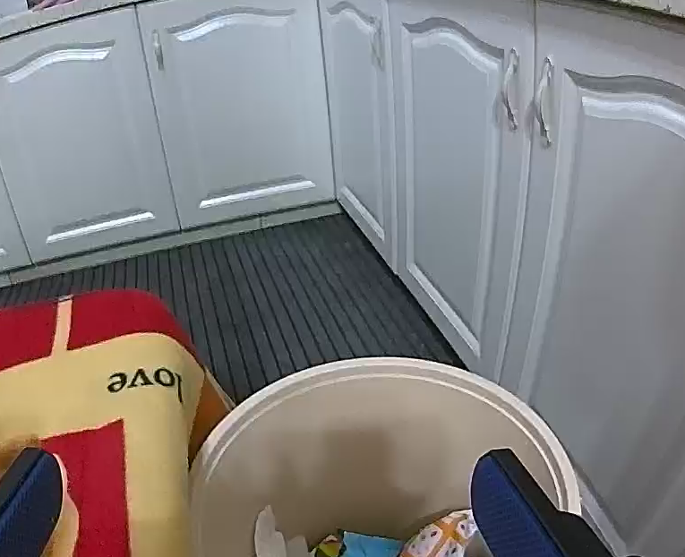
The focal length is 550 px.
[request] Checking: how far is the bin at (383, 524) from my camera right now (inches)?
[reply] Somewhere near 20.6 in.
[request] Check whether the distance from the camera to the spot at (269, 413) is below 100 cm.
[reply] yes
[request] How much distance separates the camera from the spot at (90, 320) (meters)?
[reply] Somewhere near 0.394 m.
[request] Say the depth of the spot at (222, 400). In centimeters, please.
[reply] About 43.7 cm from the camera.
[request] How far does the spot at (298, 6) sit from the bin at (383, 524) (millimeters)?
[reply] Roughly 1261 mm.
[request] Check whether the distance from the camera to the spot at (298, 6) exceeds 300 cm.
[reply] no
